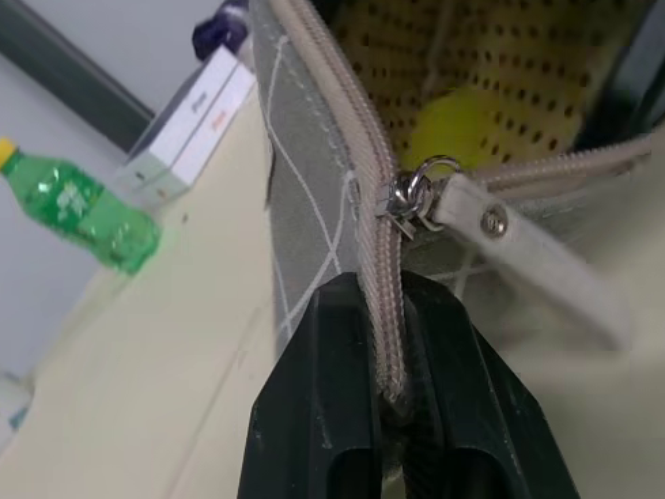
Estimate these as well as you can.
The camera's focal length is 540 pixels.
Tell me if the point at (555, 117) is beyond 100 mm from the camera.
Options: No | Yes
Yes
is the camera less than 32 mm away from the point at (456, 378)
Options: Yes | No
No
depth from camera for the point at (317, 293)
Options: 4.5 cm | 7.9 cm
7.9 cm
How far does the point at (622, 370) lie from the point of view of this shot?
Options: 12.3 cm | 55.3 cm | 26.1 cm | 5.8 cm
12.3 cm
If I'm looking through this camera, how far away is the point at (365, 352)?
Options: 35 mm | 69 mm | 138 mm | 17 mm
69 mm
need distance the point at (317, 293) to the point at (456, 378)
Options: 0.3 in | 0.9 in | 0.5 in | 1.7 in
0.9 in
